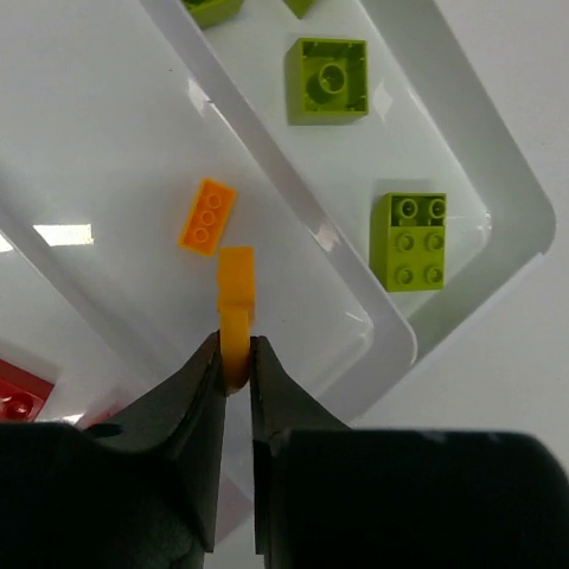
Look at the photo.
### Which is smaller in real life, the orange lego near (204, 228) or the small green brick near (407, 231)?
The orange lego.

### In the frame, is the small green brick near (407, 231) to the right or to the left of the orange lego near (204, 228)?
Right.

